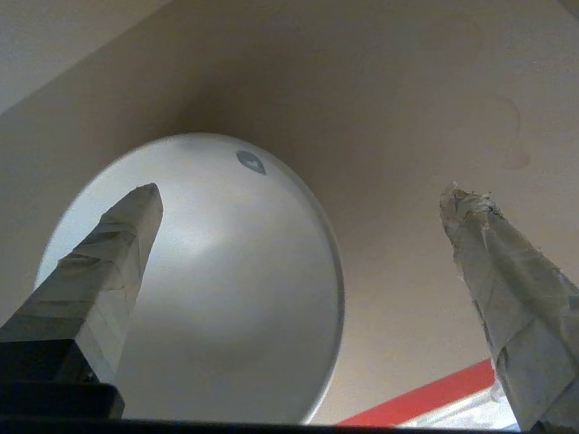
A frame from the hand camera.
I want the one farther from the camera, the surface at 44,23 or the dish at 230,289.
It would be the surface at 44,23.
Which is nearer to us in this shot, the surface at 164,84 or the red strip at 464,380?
I'd say the red strip at 464,380.
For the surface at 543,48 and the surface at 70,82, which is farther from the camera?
I think the surface at 70,82.
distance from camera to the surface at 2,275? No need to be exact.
I'd say 23 cm.
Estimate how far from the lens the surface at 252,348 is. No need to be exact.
16 cm, roughly.
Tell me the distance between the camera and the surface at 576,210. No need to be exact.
Depth: 16 cm.
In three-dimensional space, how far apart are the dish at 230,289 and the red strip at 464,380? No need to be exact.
~10 cm
